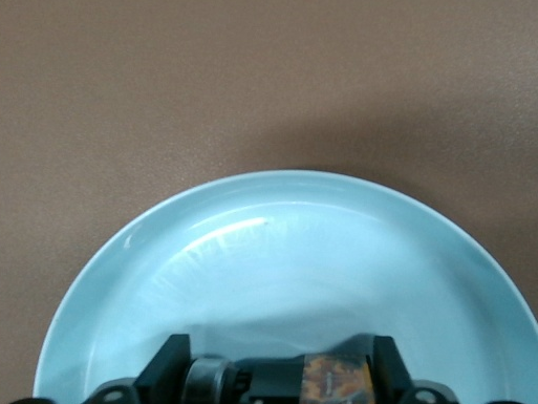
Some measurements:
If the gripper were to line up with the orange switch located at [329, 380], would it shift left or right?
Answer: right
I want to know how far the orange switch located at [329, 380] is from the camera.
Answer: 13.4 cm
